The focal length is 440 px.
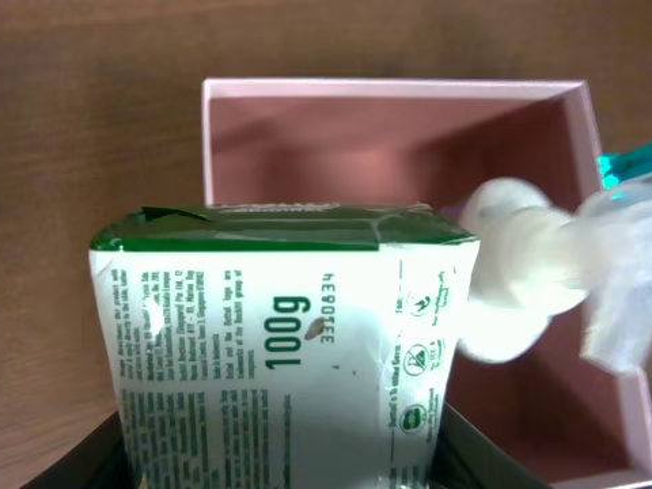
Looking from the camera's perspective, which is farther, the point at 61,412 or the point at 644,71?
the point at 644,71

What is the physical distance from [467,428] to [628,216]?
0.101 m

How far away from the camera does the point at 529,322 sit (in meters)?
0.190

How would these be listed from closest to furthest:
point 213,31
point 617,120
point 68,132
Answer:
1. point 68,132
2. point 213,31
3. point 617,120

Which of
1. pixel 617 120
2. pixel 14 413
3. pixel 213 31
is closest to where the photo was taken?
pixel 14 413

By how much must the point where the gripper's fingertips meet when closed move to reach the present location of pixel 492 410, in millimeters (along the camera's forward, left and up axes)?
(192, -114, -71)

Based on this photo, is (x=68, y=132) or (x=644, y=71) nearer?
(x=68, y=132)

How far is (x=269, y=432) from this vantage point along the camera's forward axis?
0.065m

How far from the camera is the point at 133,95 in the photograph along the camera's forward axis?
0.902 feet

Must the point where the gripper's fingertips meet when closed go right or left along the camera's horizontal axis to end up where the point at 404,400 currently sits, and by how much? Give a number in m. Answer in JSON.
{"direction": "right", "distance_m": 0.021}

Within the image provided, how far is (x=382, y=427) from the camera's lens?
6.7 cm

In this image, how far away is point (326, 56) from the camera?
0.311 m

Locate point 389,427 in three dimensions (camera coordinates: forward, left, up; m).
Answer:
(0.068, -0.009, -0.028)

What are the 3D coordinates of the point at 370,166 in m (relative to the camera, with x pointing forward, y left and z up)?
(0.302, -0.029, 0.053)

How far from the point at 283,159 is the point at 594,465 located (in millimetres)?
236

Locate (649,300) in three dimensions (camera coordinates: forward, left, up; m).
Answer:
(0.131, -0.091, -0.016)

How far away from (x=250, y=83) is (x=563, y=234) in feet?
0.462

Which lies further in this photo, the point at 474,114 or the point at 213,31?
the point at 213,31

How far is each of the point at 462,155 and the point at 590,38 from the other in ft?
0.524

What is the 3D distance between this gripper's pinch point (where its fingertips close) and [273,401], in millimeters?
33

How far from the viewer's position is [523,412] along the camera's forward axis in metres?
0.286

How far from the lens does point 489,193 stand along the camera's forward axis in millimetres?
203

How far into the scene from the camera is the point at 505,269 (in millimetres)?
174

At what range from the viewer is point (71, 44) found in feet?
0.892

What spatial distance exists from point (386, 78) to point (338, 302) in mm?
291

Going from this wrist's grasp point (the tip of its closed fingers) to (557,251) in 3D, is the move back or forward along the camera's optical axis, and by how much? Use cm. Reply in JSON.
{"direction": "forward", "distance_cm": 6.3}

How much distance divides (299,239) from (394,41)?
0.310 m
